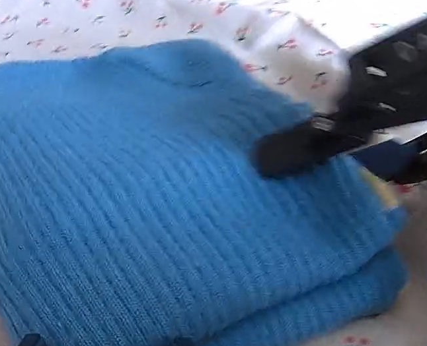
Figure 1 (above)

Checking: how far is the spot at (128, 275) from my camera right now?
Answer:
16.7 cm
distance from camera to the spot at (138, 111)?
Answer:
24.9 cm
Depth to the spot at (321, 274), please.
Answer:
18.3 cm
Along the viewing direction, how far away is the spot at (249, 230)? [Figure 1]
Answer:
18.6 cm
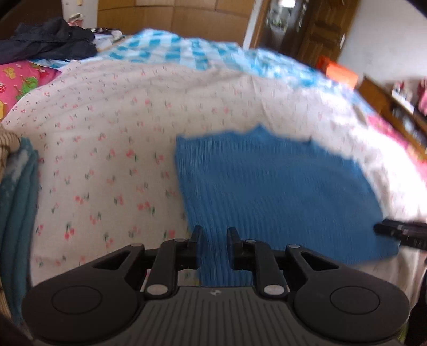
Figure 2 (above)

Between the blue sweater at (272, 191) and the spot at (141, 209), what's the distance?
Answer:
15.1 cm
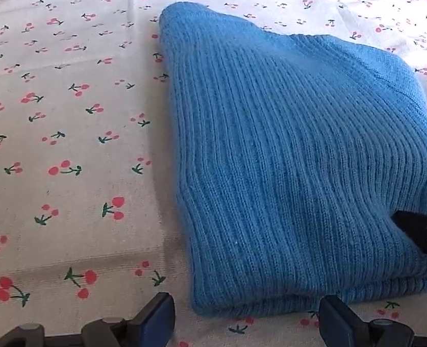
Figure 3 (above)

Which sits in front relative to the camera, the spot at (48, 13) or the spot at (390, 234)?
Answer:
the spot at (390, 234)
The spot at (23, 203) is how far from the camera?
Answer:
18.4 cm
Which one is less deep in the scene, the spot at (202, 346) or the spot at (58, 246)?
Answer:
the spot at (202, 346)
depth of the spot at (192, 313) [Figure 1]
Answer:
16.4 cm
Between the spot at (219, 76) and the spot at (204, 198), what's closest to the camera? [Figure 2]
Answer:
the spot at (204, 198)
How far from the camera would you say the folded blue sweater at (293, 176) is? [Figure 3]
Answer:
16.7 cm
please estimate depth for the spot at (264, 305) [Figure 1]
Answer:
17.5 cm
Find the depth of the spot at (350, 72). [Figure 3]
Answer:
24.7 cm
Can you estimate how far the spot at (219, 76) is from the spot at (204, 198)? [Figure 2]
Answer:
41.6 cm
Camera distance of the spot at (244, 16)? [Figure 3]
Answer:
38.4 cm
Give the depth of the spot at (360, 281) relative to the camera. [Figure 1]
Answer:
19.2 cm
